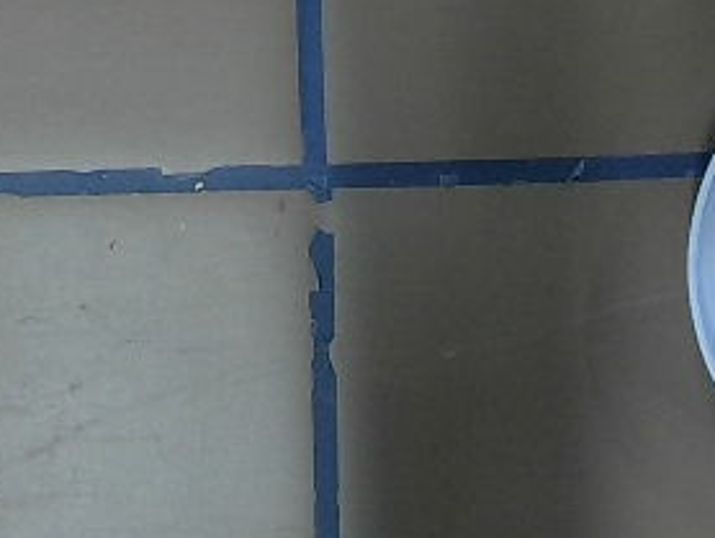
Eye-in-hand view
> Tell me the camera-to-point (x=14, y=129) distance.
47.3 cm
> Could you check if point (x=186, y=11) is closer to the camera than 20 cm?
No
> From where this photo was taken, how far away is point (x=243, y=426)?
49.4 cm
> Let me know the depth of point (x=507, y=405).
49.8 cm
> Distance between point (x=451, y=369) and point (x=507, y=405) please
2.8 cm
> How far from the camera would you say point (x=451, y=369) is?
49.5 cm
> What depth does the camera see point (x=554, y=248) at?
48.9 cm
